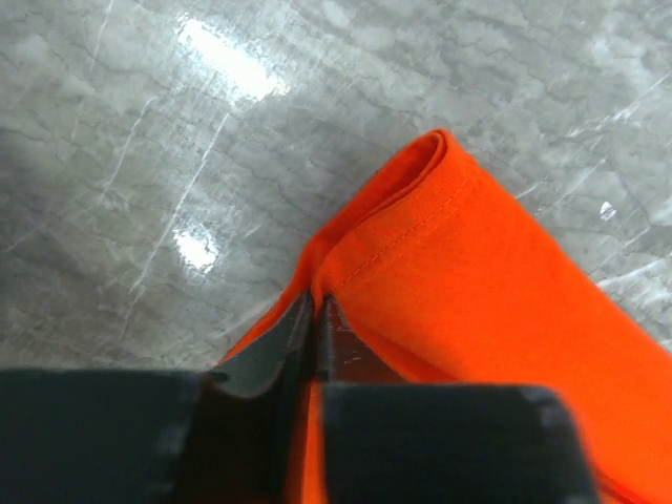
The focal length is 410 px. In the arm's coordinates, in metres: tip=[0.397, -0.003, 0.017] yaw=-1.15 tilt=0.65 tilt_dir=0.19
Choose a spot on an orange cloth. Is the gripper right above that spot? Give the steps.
Orange cloth: pixel (448, 280)
Going straight down, the gripper lands at: (317, 300)
Gap right in the image ≈ 0.050 m
Gap up in the image ≈ 0.006 m
Image right, in the arm's axes = (cos(yaw), sin(yaw)) = (cos(-1.15), sin(-1.15)) = (0.408, -0.913)
Image up, in the arm's axes = (-sin(yaw), cos(yaw)) = (0.913, 0.408)
Move = gap right × image right + gap up × image up = 0.050 × (0.408, -0.913) + 0.006 × (0.913, 0.408) = (0.026, -0.043) m
New position = tip + move = (0.397, -0.003) + (0.026, -0.043) = (0.423, -0.046) m
Length of the move = √(0.026² + (-0.043)²) = 0.050 m
Lined up (within 0.02 m)? 0.050 ≥ 0.02, so no
